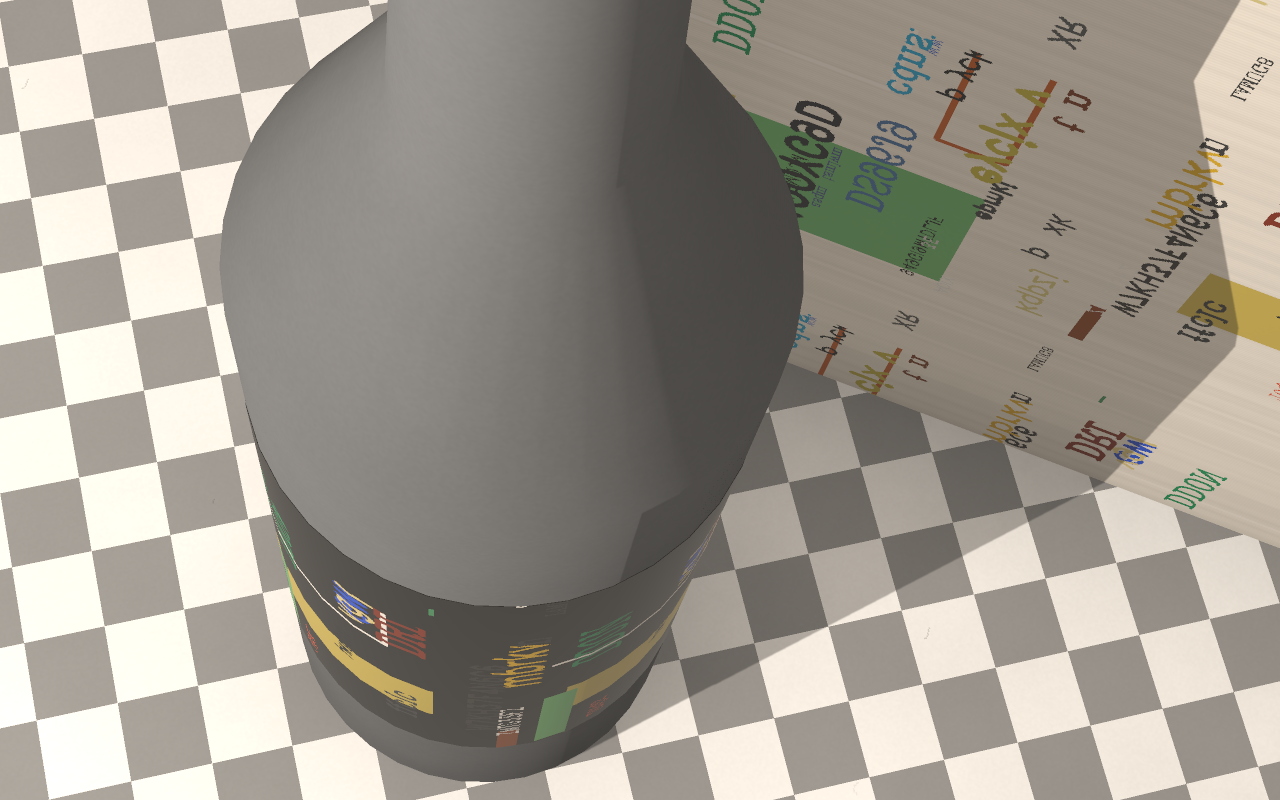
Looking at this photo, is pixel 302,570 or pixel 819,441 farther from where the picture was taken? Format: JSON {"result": "pixel 819,441"}
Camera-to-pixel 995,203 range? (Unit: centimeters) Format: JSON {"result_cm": 38.8}
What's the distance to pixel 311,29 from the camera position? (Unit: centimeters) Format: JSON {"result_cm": 50.3}
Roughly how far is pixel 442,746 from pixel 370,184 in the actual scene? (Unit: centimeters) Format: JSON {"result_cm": 19.5}
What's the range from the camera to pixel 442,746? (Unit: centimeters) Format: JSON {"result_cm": 41.8}
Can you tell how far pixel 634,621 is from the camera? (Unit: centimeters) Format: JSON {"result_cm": 34.8}
